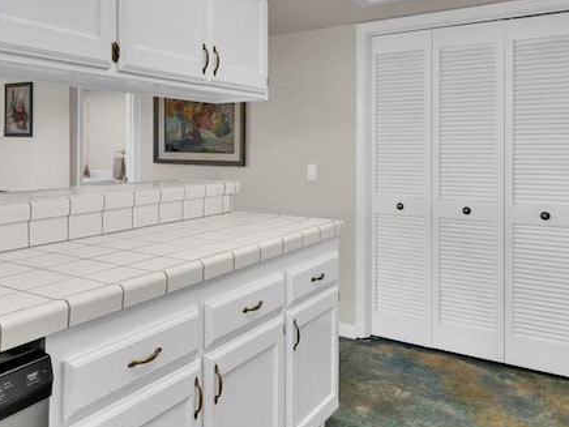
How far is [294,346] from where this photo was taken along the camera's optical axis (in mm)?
1963

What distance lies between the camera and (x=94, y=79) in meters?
1.82

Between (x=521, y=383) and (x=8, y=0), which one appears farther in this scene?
(x=521, y=383)

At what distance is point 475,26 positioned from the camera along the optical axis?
127 inches

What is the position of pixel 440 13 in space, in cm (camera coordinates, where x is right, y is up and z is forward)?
(89, 115, 323)

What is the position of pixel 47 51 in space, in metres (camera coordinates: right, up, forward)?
(-0.68, 0.47, 1.52)

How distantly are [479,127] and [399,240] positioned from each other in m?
0.83

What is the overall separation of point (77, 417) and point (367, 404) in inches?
72.4

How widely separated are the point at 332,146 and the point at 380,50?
669 mm

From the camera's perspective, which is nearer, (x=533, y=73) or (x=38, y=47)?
(x=38, y=47)

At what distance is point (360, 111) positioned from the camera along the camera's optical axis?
352 centimetres

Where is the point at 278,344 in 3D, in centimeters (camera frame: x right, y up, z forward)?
(-2, -45, 187)

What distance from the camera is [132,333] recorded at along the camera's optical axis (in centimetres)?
125

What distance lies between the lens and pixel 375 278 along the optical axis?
3.64 meters

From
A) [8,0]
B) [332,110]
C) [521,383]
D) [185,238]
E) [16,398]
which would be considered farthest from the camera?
[332,110]

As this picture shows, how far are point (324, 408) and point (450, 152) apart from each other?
1793mm

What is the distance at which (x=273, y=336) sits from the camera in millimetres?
1828

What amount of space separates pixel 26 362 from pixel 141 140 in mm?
3537

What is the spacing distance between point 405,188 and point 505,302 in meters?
0.87

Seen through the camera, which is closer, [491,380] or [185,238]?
[185,238]

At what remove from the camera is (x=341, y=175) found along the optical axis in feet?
11.8

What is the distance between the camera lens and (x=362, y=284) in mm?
3610

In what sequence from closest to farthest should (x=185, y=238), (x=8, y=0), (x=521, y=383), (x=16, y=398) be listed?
(x=16, y=398) < (x=8, y=0) < (x=185, y=238) < (x=521, y=383)
